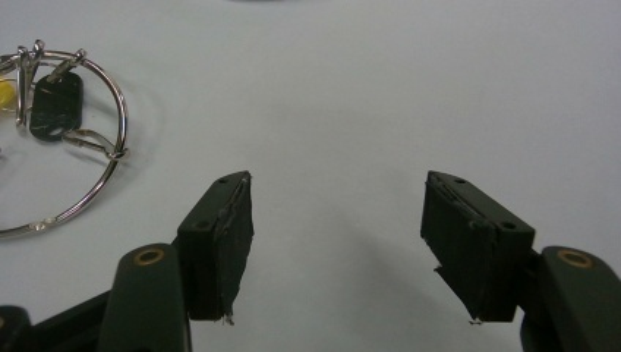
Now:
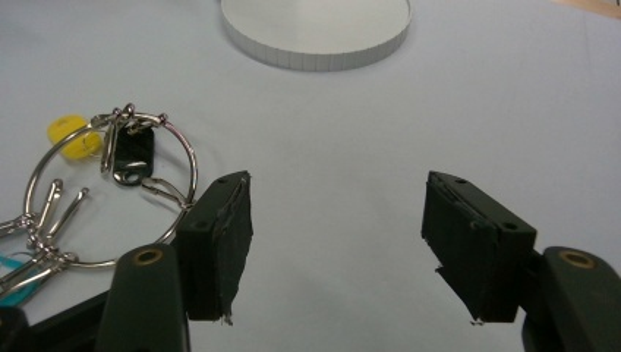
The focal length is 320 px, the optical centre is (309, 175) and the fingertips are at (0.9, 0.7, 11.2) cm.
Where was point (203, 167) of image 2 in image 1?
[139, 114]
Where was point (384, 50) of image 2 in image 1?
out of view
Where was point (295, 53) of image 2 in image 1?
out of view
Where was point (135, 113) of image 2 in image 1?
[45, 52]
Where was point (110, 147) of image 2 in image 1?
[20, 97]
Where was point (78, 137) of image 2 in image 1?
out of view
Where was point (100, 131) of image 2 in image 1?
[10, 79]
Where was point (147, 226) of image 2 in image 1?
[74, 183]
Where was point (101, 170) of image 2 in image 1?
[17, 126]
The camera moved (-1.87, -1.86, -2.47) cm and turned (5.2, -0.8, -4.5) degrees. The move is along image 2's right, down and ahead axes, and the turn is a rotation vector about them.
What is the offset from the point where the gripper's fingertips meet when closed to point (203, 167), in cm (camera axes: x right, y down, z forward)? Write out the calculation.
In image 1: (139, 114)
Lens distortion: small
Corrected for the turn = (139, 114) rotated by (-5.2, 0.8, 4.5) degrees = (151, 131)
Shift in x = 151 - 203 = -52 px
Pixels from centre = 151 - 309 = -158 px
Depth = (focal length × move right - pixels from centre × move ahead) / shift = (320 × (-1.87) - (-158) × (-2.47)) / (-52) = (-598.4 - 390.26) / (-52) = -988.66 / (-52) = 19.0 cm
Right of the camera = (x - centre x) × depth / focal length = (203 - 309) × 19.0 / 320 = -6.3 cm
Down from the camera = (y - centre y) × depth / focal length = (167 - 175) × 19.0 / 320 = -0.5 cm
From the fingertips = (right, down, depth) - fingertips = (-6.3, -0.5, 19.0) - (0.9, 0.7, 11.2) = (-7.2, -1.2, 7.8) cm
Is that point where the fingertips would close? no
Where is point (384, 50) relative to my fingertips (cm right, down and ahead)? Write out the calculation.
In image 1: out of view, so can't triangulate
Depth by eye ≈ 25.5 cm
Right of the camera = (x - centre x) × depth / focal length = (384 - 309) × 25.5 / 320 = 6.0 cm
Down from the camera = (y - centre y) × depth / focal length = (50 - 175) × 25.5 / 320 = -10.0 cm
From the fingertips = (right, down, depth) - fingertips = (6.0, -10.0, 25.5) - (0.9, 0.7, 11.2) = (5.1, -10.7, 14.3) cm
Is that point where the fingertips would close? no
